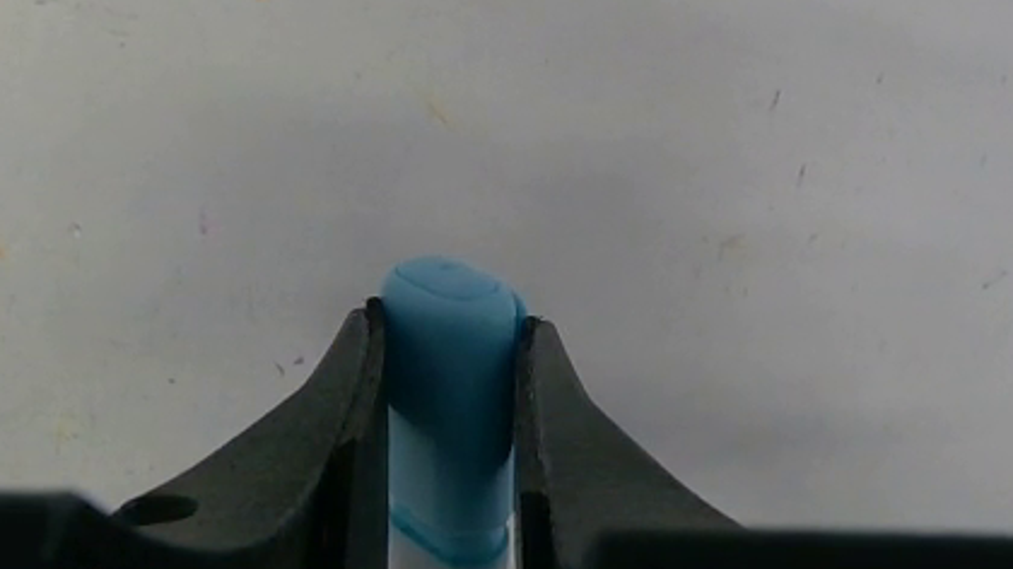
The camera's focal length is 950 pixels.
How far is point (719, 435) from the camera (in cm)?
40.9
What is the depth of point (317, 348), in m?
0.318
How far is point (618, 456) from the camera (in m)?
0.091
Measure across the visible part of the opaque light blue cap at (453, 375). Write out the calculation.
Actual size ≈ 4.8 cm
Edges: (453, 261), (453, 562)
Size in pixels = 562 - 261 = 301 px
